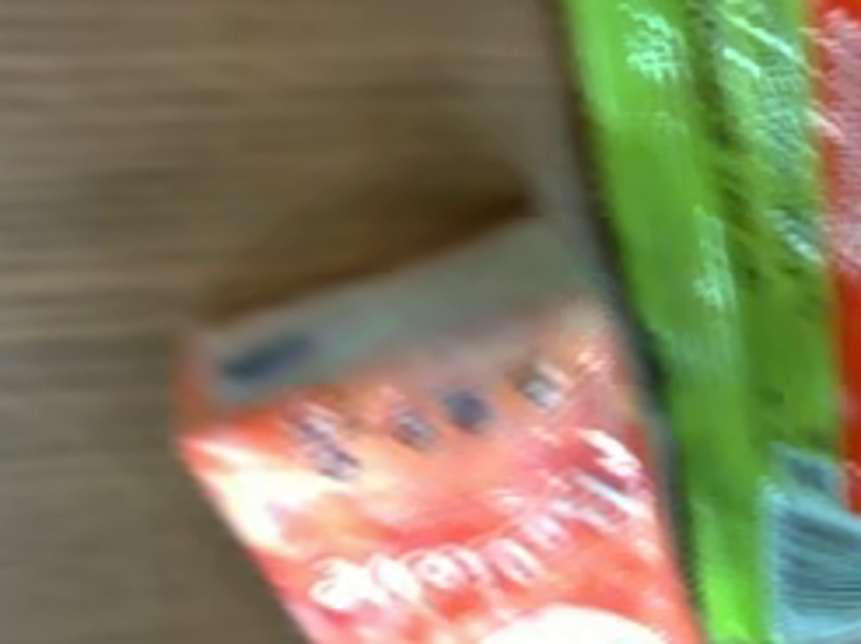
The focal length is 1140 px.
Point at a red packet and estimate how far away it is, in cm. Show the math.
Position in the image: (411, 411)
Edge pixels: (262, 572), (645, 439)
Apparent size = √((645 - 262)² + (572 - 439)²) = 405 px
Actual size ≈ 5.3 cm
Distance from the camera = focal length · actual size / apparent size = 1140 · 5.3 / 405 = 14.9 cm
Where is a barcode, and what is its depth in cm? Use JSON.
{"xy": [838, 554], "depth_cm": 17.9}
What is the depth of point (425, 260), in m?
0.155
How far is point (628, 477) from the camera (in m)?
0.151
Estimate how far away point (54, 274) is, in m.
0.142
